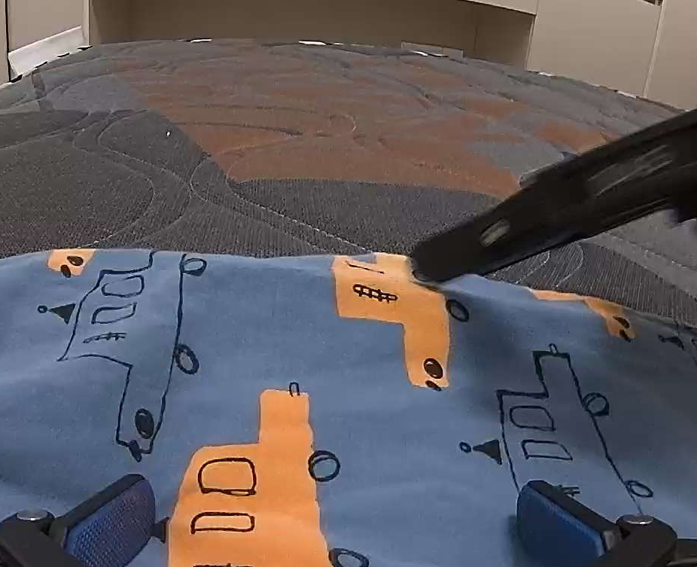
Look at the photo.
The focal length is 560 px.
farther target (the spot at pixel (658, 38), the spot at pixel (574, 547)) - The spot at pixel (658, 38)
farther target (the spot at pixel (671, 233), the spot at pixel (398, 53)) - The spot at pixel (398, 53)
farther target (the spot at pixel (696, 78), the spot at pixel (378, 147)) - The spot at pixel (696, 78)
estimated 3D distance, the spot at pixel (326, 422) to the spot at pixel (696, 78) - 214.7 centimetres
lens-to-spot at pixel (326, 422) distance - 17.4 centimetres
